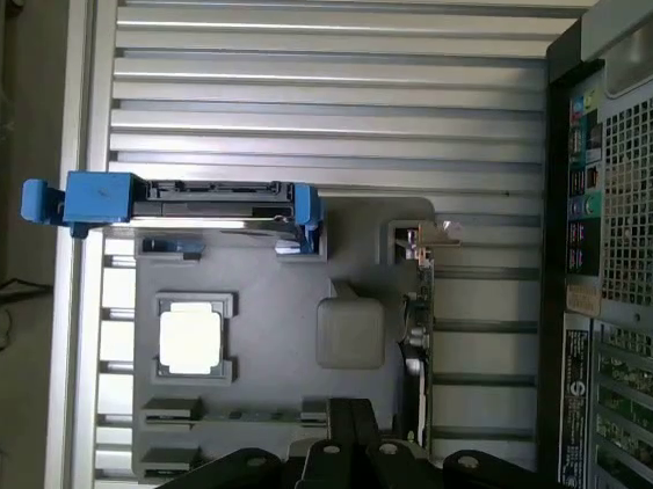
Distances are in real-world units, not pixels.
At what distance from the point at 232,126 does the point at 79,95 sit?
0.395 ft

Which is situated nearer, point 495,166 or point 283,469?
point 283,469

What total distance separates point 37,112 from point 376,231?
3.956 ft

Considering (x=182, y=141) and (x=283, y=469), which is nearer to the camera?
(x=283, y=469)

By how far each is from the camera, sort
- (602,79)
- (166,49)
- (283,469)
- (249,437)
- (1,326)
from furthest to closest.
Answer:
1. (1,326)
2. (166,49)
3. (249,437)
4. (602,79)
5. (283,469)

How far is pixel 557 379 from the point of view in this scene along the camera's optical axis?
32.1cm

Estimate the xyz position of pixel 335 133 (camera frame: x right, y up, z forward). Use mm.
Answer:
(7, 83, 340)

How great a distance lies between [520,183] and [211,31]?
25.9cm

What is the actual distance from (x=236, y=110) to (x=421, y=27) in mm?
153

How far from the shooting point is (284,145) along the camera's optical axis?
34.0 centimetres

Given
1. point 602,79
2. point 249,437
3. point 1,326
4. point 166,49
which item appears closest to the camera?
point 602,79

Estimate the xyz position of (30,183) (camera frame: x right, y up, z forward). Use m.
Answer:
(-0.117, 0.024, 0.176)

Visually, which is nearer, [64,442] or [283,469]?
[283,469]

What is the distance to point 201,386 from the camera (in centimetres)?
32.4

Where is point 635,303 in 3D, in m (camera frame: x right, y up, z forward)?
(0.168, -0.032, 0.251)

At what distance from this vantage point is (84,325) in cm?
33.3

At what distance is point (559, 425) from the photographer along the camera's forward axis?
32.0cm

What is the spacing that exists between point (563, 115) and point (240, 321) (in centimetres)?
27.1

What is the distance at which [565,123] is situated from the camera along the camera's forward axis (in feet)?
1.058

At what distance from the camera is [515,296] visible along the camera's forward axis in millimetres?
337

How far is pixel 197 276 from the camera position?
0.327 m

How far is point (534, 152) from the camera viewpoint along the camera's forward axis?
0.339m

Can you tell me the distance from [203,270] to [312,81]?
16.2 centimetres
